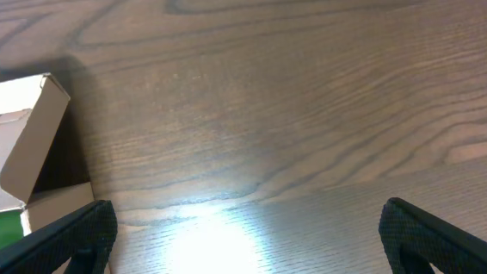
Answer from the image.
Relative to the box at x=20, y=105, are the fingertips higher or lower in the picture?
lower
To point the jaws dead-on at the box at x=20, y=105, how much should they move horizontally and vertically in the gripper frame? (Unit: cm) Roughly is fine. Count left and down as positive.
(+26, +5)
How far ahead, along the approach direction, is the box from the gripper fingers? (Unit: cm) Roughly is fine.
22
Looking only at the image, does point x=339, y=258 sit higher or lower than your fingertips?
lower
